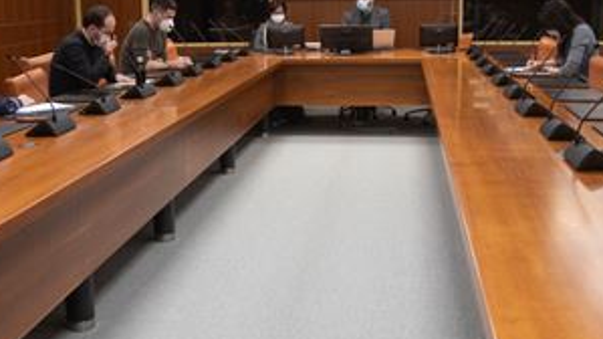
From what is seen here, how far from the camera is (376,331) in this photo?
341 centimetres

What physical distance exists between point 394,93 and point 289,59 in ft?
3.16

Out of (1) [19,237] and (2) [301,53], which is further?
(2) [301,53]

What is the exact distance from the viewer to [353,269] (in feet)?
13.6

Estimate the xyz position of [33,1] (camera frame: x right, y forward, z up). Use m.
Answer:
(-3.20, 10.41, 2.01)

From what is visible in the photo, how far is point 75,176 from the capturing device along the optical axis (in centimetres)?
293

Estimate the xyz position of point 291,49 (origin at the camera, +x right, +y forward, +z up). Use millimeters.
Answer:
(-105, 8710, 1169)

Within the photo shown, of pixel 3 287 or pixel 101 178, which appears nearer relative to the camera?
pixel 3 287

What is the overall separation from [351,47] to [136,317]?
5.11 meters

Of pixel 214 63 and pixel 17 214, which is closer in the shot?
pixel 17 214

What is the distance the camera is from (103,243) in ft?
11.4

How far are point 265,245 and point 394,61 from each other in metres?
3.55

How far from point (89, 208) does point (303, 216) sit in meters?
1.92

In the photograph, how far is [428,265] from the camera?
420cm

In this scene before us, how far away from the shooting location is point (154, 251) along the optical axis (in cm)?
443

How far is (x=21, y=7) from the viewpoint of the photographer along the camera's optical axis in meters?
10.1

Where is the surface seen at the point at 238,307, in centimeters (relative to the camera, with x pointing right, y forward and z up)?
(-26, 363, -57)

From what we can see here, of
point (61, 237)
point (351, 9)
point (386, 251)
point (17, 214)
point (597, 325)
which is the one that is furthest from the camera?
point (351, 9)

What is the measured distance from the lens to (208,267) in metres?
4.17

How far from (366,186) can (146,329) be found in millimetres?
2621

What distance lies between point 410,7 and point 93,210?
8354mm

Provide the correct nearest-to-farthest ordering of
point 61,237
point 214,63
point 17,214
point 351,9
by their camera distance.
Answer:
1. point 17,214
2. point 61,237
3. point 214,63
4. point 351,9

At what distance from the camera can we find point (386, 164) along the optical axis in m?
6.49
